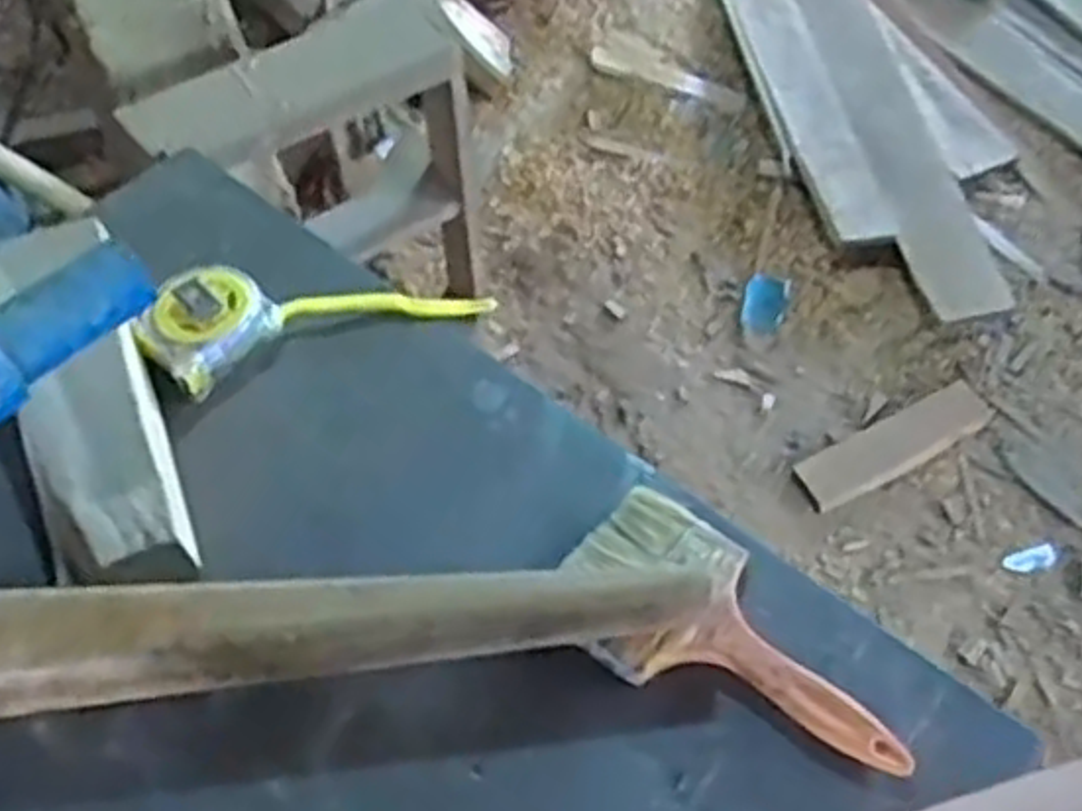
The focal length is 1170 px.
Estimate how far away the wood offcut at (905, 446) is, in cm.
161.5
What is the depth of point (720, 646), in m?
0.539
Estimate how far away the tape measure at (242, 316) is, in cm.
69.0
